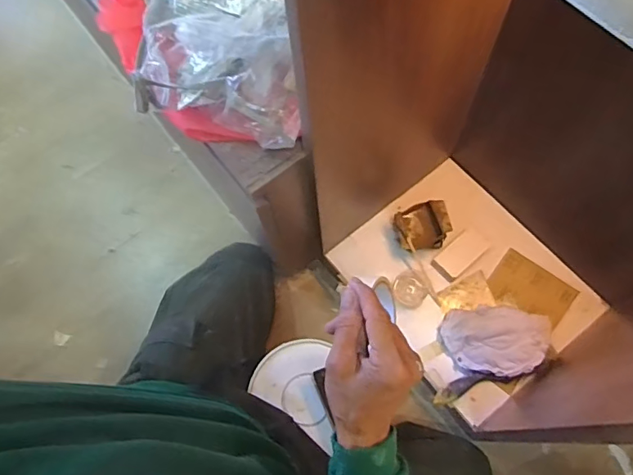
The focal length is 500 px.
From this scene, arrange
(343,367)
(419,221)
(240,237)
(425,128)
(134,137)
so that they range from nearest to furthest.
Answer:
1. (343,367)
2. (425,128)
3. (419,221)
4. (240,237)
5. (134,137)

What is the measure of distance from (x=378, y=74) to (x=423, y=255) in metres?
0.432

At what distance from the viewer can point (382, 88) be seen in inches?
24.19

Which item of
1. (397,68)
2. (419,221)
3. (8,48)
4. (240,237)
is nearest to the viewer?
(397,68)

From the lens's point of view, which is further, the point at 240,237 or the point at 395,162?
the point at 240,237

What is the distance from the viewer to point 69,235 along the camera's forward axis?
42.61 inches

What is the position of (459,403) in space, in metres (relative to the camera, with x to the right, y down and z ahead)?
(0.243, 0.282, 0.847)

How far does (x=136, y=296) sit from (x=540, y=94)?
0.819 m

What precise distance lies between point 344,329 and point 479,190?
2.094 feet

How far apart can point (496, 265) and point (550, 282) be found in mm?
97

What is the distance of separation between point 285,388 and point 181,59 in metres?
0.473

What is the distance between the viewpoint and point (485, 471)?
2.514 ft

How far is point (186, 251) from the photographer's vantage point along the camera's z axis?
103.6cm

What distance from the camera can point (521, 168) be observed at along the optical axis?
86.3 centimetres

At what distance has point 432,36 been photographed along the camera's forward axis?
23.59 inches

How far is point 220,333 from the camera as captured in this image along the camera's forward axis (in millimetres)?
770

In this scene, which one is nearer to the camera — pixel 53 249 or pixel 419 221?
pixel 419 221

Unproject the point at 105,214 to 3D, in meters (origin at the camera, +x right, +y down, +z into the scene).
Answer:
(-0.462, -0.049, 1.092)

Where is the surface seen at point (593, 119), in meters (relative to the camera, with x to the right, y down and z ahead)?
(0.381, -0.162, 0.686)

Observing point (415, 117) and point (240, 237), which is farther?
point (240, 237)

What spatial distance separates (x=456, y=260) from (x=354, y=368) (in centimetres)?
57.2

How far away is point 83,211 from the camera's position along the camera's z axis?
110.1cm

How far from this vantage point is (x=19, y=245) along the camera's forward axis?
1.085 m
